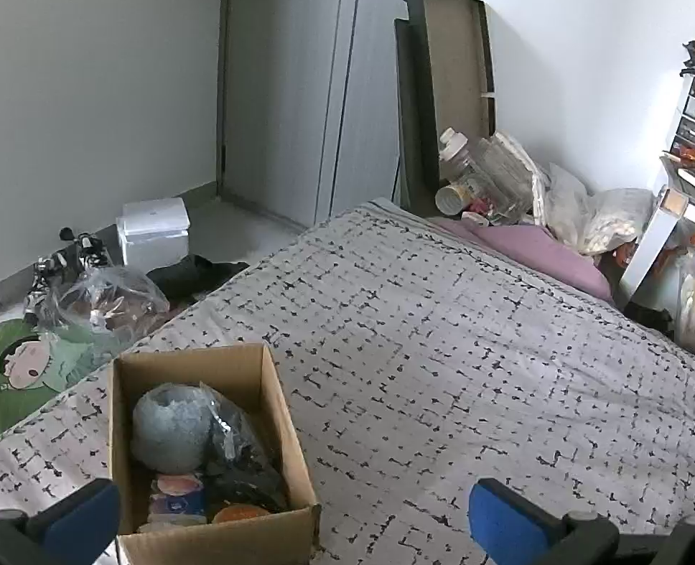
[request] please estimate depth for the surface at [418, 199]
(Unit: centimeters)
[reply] 109.0
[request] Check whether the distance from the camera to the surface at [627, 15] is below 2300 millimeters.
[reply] Yes
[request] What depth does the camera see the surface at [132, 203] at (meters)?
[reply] 1.600
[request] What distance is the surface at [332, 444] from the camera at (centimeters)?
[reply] 54.6
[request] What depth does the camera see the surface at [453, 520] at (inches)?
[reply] 18.6
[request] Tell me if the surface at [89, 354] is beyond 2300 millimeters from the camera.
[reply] No
